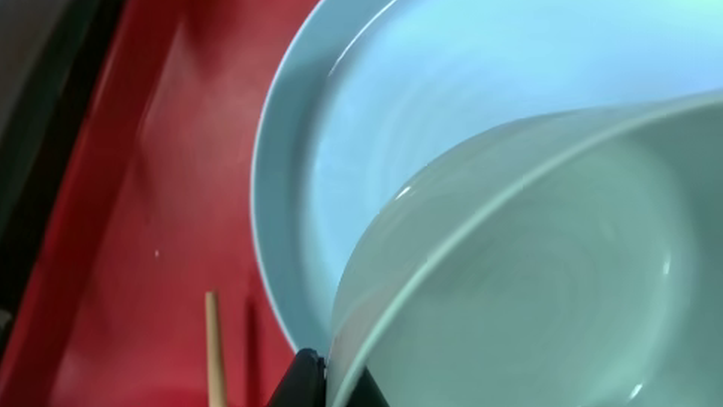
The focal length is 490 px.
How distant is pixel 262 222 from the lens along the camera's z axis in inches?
6.49

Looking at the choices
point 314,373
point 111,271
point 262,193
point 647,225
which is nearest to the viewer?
point 314,373

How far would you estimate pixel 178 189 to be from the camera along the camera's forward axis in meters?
0.19

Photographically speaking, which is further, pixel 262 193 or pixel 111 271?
pixel 111 271

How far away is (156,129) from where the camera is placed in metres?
0.19

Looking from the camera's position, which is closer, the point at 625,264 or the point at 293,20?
the point at 625,264

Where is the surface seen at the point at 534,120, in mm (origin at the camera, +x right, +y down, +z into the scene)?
(53, -26, 154)

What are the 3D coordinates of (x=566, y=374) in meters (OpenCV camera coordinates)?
(0.056, 0.047, 0.138)

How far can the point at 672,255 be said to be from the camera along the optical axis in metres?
0.13

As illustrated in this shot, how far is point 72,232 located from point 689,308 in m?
0.21

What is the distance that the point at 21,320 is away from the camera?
190 mm

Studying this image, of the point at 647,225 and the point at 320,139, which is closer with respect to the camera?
the point at 647,225

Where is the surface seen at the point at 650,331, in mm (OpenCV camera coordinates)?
(77, 34, 136)

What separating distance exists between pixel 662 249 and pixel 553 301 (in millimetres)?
31

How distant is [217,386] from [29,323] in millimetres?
88

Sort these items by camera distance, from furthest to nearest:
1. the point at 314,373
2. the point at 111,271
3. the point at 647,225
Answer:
the point at 111,271 > the point at 647,225 > the point at 314,373

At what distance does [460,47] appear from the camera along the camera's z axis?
16.5cm

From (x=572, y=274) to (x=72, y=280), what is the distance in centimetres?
18.8

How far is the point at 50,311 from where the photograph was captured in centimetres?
19.3

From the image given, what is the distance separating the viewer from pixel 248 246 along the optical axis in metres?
0.18

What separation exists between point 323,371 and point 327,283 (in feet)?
0.29

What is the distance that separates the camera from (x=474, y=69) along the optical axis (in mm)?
166

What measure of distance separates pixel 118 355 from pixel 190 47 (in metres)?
0.13
